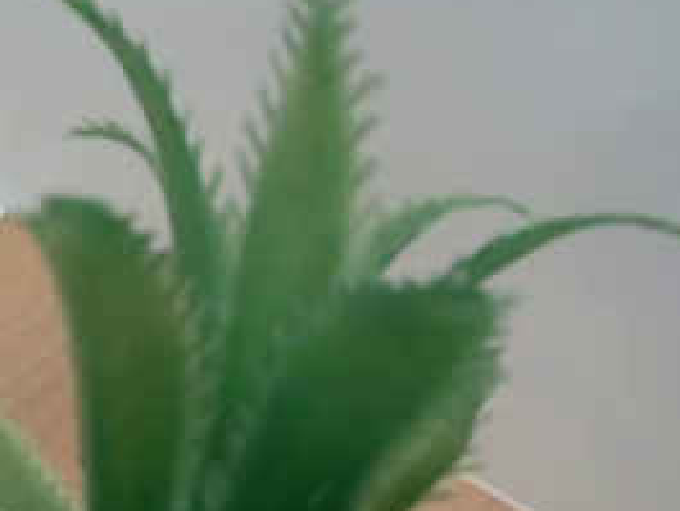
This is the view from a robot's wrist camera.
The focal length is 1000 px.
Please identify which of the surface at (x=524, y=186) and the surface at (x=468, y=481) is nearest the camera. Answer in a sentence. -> When the surface at (x=524, y=186) and the surface at (x=468, y=481) are compared by distance to the camera, the closer is the surface at (x=524, y=186).
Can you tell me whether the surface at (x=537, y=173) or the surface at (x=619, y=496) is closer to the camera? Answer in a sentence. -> Comparing the surface at (x=537, y=173) with the surface at (x=619, y=496), the nearer to the camera is the surface at (x=537, y=173).
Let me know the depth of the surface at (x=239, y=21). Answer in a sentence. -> The picture puts the surface at (x=239, y=21) at a depth of 29.8 cm.
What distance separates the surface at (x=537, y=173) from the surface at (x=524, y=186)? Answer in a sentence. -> Measured point to point, the surface at (x=537, y=173) and the surface at (x=524, y=186) are 0.6 cm apart.
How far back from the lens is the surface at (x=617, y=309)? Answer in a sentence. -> The distance from the camera to the surface at (x=617, y=309) is 27.7 cm.
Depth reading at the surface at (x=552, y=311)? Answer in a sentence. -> In camera coordinates, the surface at (x=552, y=311) has a depth of 29.0 cm.
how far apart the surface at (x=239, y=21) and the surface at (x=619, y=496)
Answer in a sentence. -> The straight-line distance between the surface at (x=239, y=21) and the surface at (x=619, y=496) is 18.6 cm.
